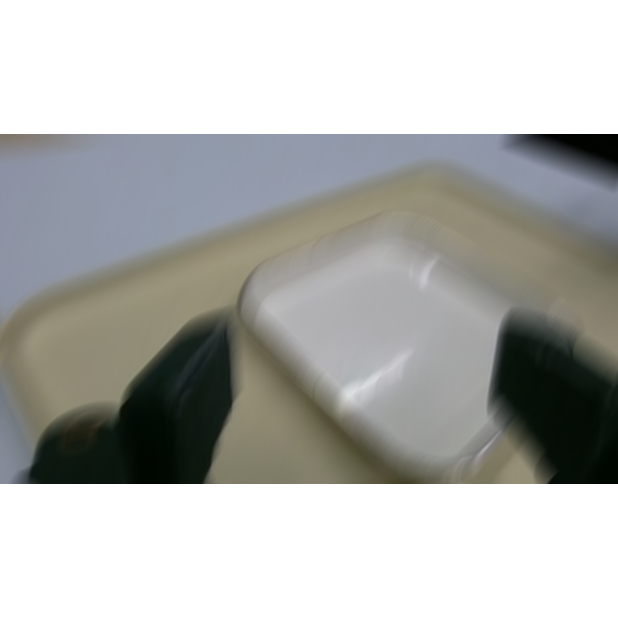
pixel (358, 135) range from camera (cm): 48.5
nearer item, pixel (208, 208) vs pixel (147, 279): pixel (147, 279)
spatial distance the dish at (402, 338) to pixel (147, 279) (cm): 16.0
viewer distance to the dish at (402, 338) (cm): 23.9
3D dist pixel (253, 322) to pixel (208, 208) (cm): 15.8
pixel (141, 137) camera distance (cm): 42.3
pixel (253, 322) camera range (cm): 21.4
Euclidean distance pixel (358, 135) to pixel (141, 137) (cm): 23.9
